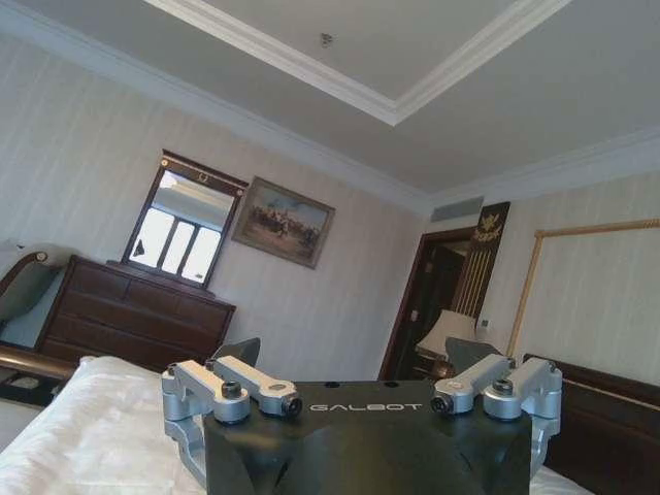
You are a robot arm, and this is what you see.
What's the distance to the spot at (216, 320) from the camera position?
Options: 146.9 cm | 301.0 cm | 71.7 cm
301.0 cm
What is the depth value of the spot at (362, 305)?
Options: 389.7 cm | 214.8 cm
389.7 cm
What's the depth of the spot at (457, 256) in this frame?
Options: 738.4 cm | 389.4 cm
389.4 cm
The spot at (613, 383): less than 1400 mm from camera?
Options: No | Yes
No
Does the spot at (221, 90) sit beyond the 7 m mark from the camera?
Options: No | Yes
No
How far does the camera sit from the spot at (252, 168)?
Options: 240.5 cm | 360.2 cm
360.2 cm
